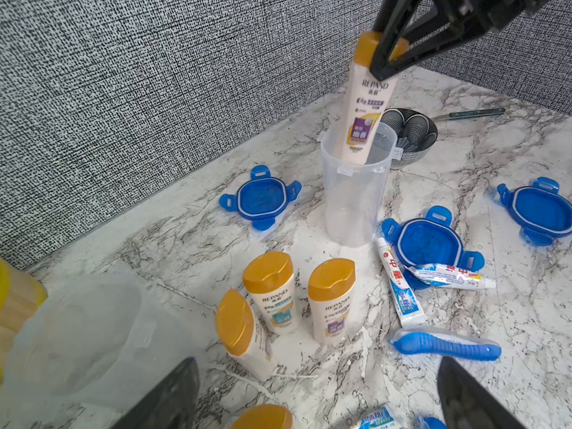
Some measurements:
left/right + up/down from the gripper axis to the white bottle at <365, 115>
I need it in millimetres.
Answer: 48 mm to the right; 57 mm up
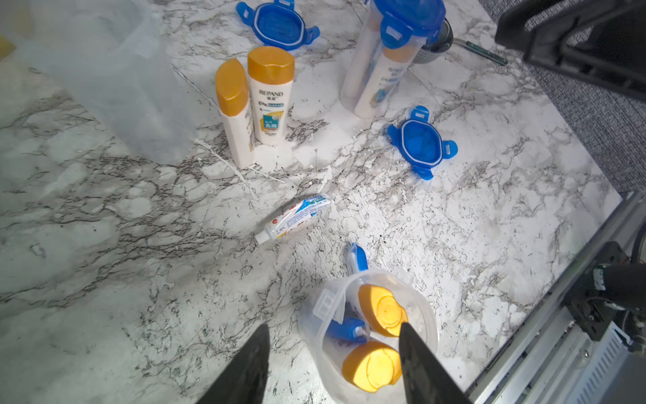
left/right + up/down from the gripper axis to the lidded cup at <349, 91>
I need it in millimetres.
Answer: 28 mm to the right; 79 mm up
